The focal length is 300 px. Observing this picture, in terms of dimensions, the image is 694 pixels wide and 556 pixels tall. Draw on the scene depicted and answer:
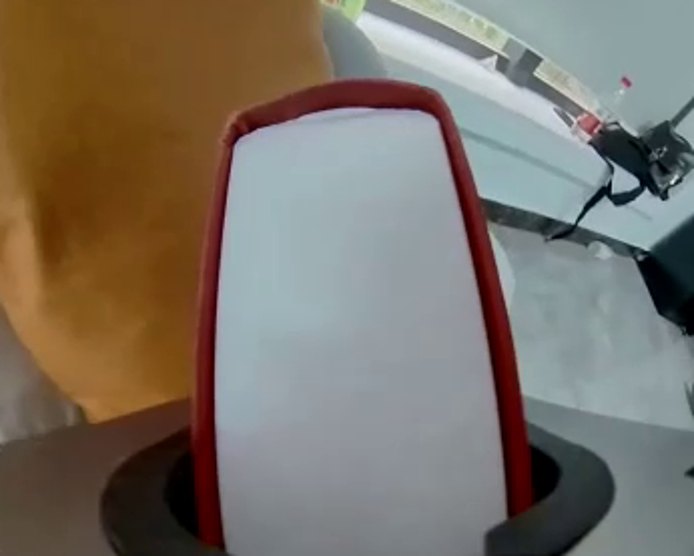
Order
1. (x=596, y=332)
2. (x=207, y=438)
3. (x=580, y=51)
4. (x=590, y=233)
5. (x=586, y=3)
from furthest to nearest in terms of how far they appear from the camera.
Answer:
(x=590, y=233) → (x=596, y=332) → (x=580, y=51) → (x=586, y=3) → (x=207, y=438)

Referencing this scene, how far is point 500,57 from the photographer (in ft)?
2.333

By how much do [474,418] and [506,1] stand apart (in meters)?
0.911

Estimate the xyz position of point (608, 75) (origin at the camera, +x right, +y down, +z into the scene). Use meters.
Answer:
(0.865, -0.638, 0.670)

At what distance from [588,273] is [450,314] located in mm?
1502

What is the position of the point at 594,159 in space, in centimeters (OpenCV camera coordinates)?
(78.0, -35.0, 74.6)

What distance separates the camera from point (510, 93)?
67.5 centimetres

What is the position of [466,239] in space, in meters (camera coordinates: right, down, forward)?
(0.030, -0.009, 0.074)

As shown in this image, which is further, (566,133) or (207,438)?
(566,133)

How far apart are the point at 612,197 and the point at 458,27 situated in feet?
2.644

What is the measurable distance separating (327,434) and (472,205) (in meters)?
0.068

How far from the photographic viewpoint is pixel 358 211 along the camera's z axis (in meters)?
0.078

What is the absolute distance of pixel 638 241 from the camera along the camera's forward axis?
4.035 feet

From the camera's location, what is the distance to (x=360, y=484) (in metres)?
0.068

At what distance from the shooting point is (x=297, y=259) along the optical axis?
0.077 metres

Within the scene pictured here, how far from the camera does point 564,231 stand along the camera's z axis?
1.103 m

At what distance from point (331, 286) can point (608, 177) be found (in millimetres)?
1215

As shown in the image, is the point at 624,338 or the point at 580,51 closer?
the point at 580,51

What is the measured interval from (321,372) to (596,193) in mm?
1245

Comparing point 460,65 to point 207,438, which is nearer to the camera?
point 207,438

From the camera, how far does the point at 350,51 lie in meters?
0.389

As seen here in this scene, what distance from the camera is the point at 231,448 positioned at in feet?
0.234

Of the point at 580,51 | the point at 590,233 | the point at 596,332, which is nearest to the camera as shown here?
the point at 580,51
